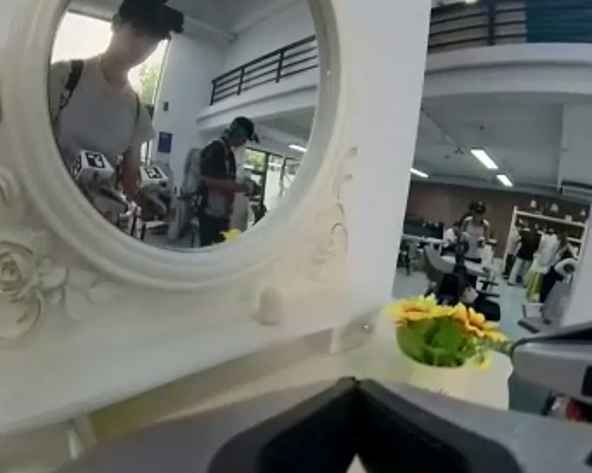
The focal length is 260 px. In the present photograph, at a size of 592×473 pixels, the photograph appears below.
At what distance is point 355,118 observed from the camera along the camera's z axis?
0.534m

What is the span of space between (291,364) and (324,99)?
0.511 metres

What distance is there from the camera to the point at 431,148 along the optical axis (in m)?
3.818

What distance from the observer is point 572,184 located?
3155 mm

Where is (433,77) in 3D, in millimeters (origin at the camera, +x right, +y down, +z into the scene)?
(1446, -1830, 2409)

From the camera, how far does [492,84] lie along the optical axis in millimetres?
1915

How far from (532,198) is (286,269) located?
216.46 inches

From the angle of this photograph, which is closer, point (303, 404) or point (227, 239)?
point (303, 404)

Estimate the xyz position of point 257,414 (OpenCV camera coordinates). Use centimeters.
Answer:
(-1.3, 5.2, 6.9)

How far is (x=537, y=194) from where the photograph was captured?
3.613 metres

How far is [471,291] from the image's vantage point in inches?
72.48

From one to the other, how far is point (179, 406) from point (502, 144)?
16.293 ft

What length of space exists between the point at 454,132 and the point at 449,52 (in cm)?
171.6

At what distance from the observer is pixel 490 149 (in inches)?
141.71

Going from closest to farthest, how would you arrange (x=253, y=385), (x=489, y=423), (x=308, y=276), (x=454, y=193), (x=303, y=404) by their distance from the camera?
(x=489, y=423) → (x=303, y=404) → (x=253, y=385) → (x=308, y=276) → (x=454, y=193)

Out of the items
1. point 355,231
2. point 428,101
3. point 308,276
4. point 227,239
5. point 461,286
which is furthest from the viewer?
point 428,101

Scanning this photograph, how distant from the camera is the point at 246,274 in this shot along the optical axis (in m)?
0.435

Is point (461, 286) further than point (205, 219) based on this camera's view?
Yes

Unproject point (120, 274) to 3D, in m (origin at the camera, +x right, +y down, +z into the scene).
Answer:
(-0.222, 0.045, 0.311)

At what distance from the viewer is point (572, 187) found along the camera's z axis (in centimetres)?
315.4

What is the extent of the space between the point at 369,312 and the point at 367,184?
315mm

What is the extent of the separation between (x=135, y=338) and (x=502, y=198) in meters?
5.484
